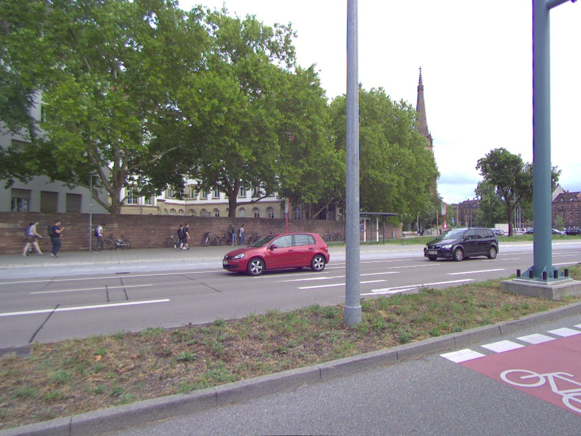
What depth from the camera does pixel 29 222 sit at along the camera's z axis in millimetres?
18545

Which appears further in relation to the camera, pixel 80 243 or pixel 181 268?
pixel 80 243

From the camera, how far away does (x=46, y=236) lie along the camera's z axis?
57.4 ft

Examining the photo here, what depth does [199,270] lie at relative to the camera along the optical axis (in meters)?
13.8

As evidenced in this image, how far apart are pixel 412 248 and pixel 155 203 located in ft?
137

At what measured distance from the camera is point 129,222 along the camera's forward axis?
23769 mm

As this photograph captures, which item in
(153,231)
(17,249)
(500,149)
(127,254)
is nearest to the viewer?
(127,254)

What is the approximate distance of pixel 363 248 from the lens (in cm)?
2408

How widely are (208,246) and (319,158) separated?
10723 millimetres

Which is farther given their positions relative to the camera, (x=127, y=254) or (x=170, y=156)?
(x=170, y=156)

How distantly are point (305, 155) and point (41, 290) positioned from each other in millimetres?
21322

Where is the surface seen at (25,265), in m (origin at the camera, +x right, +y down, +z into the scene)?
(-11.11, 1.93, 15.28)

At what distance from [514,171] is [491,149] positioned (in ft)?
12.3

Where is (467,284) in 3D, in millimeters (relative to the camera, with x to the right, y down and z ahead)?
(3996, 1431, 7942)

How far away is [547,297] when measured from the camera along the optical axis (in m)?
6.51

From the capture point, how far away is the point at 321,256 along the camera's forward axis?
1391cm

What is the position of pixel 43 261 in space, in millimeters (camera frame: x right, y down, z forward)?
(-10882, 1832, 15995)

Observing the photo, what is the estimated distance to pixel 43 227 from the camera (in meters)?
17.4

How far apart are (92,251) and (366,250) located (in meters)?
16.2

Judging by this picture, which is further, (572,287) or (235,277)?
(235,277)

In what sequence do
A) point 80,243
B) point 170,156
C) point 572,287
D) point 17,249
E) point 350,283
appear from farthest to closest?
point 170,156 → point 80,243 → point 17,249 → point 350,283 → point 572,287

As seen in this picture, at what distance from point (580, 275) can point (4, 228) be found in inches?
989

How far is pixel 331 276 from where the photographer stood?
36.6ft
